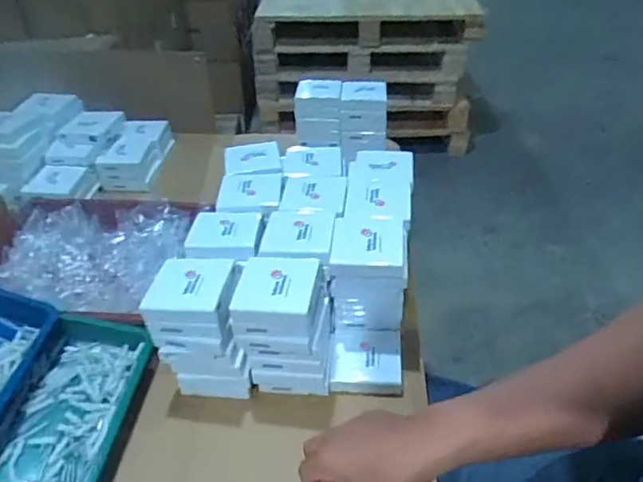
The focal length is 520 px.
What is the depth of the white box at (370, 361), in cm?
65.5
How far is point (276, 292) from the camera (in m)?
0.555
